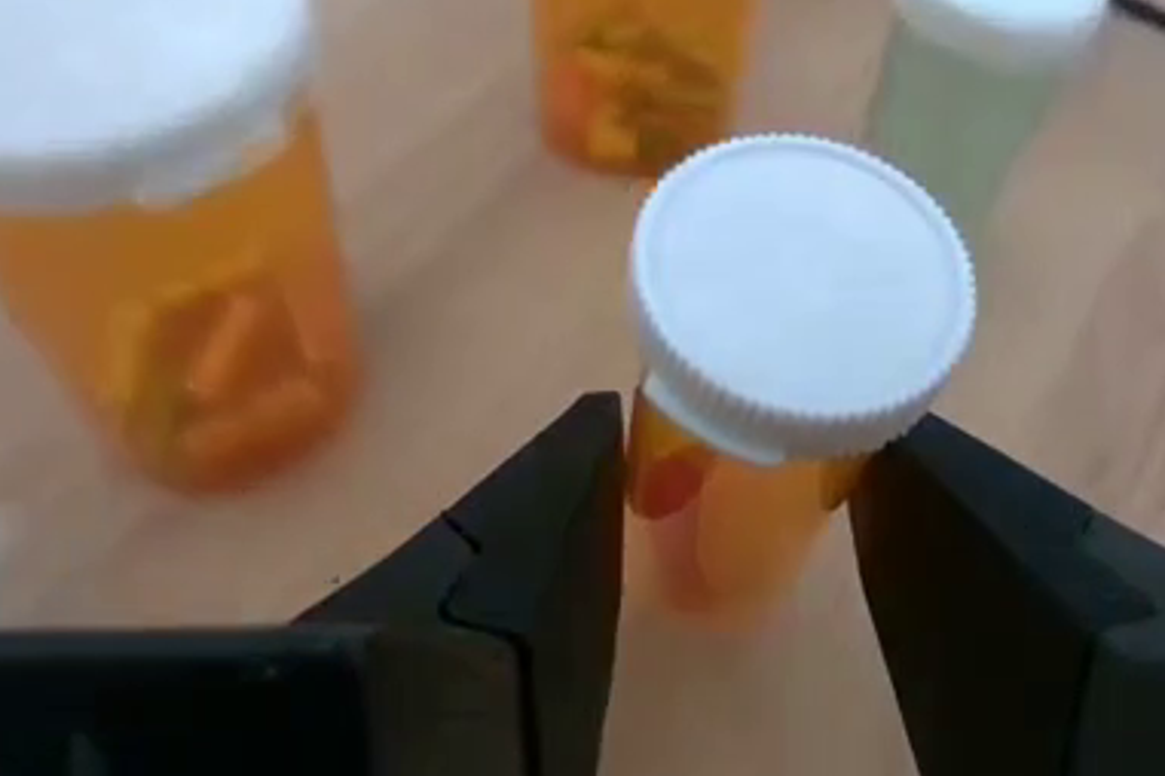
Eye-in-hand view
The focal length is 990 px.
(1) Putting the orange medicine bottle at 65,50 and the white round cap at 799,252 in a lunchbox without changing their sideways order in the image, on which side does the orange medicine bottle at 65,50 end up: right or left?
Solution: Left.
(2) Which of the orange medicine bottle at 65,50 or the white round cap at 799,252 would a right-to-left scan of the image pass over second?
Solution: The orange medicine bottle.
